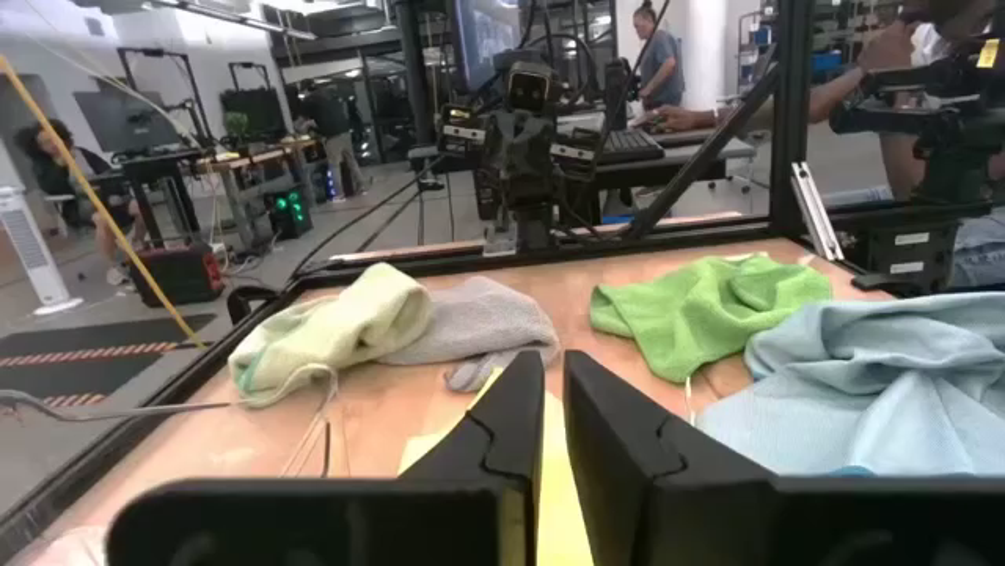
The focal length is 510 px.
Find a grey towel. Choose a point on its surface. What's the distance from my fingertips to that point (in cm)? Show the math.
Where the fingertips would meet: pixel (553, 377), depth ≈ 11.0 cm
Grey towel: pixel (490, 323), depth ≈ 50.5 cm
Ahead = object depth - fingertip depth = 50.5 - 11.0 = 39.5 cm
Right of the fingertips ≈ -2.6 cm
Down from the fingertips ≈ 1.6 cm
Straight-line distance = √(ahead² + right² + down²) = √(39.5² + (-2.6)² + 1.6²) = 39.6 cm
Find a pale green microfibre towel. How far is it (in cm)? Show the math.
Location: (693, 313)
Edges: (629, 337), (829, 285)
Apparent size = √((829 - 629)² + (337 - 285)²) = 207 px
Real size ≈ 20.3 cm
Depth = focal length · real size / apparent size = 510 · 20.3 / 207 = 50.0 cm
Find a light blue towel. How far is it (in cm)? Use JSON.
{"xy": [873, 398], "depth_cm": 34.8}
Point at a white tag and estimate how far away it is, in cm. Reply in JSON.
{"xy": [908, 238], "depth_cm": 72.3}
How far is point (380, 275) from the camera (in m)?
0.554
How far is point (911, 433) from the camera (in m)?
0.298
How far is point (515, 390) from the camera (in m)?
0.084
